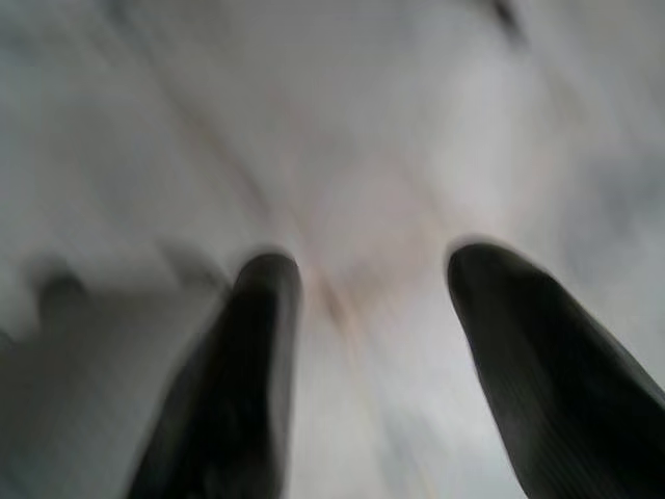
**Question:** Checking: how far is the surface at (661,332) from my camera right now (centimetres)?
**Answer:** The depth of the surface at (661,332) is 65.3 centimetres.

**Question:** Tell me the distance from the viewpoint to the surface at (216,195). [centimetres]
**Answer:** The estimated depth of the surface at (216,195) from the camera is 63.2 centimetres.

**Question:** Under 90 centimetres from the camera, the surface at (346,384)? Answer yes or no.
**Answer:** Yes

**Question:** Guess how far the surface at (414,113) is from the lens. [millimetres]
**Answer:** The distance between the lens and the surface at (414,113) is 644 millimetres.

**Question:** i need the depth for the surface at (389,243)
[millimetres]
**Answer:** The surface at (389,243) lies at roughly 639 millimetres from the camera.

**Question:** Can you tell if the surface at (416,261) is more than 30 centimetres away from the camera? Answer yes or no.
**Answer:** Yes

